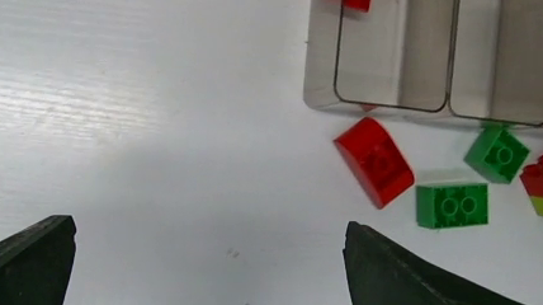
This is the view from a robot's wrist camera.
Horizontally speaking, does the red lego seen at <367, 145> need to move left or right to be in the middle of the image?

left

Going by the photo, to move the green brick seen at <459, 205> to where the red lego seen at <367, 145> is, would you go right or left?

left

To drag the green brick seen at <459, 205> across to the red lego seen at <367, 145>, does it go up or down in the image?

up

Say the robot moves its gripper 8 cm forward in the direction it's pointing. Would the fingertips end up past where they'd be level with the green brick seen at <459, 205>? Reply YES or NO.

NO.

